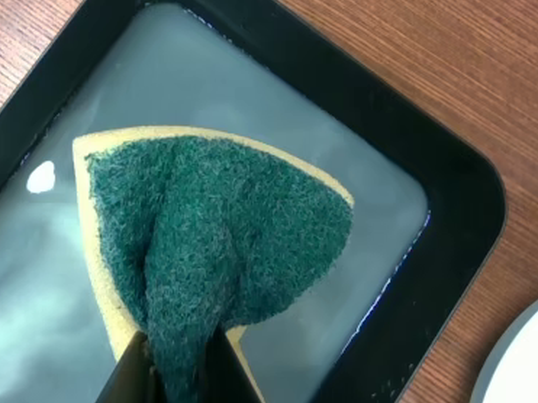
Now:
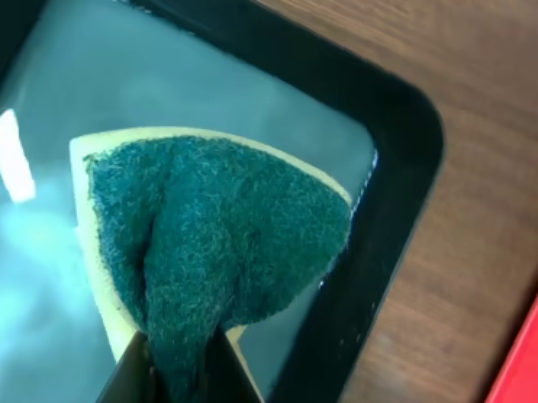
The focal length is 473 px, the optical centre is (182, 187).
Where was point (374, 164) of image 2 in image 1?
[426, 224]
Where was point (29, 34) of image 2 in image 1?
[114, 42]
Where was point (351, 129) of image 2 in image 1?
[406, 184]
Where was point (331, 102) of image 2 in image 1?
[393, 155]
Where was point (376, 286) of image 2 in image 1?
[416, 345]
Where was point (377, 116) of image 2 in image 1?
[438, 177]
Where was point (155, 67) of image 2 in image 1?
[228, 94]
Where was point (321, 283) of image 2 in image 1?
[355, 331]
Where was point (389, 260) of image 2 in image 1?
[433, 321]
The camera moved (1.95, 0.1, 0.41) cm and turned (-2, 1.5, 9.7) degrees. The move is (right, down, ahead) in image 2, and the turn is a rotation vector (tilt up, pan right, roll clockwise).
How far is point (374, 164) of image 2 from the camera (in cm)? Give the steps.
Same point in image 1: (426, 224)
Lens distortion: small
Corrected for the turn = (426, 224) rotated by (2, -1.5, -9.7) degrees = (412, 167)
Shift in x = 412 − 374 = 38 px
Pixels from centre = 412 − 182 = 230 px
Depth = (focal length × move right − pixels from centre × move ahead) / shift = (473 × 1.95 − 230 × 0.41) / 38 = (922.35 − 94.3) / 38 = 828.05 / 38 = 21.8 cm
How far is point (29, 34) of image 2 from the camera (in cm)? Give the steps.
Same point in image 1: (114, 42)
Lens distortion: small
Corrected for the turn = (114, 42) rotated by (2, -1.5, -9.7) degrees = (75, 38)
Shift in x = 75 − 29 = 46 px
Pixels from centre = 75 − 182 = -107 px
Depth = (focal length × move right − pixels from centre × move ahead) / shift = (473 × 1.95 − (-107) × 0.41) / 46 = (922.35 − (-43.87)) / 46 = 966.22 / 46 = 21.0 cm
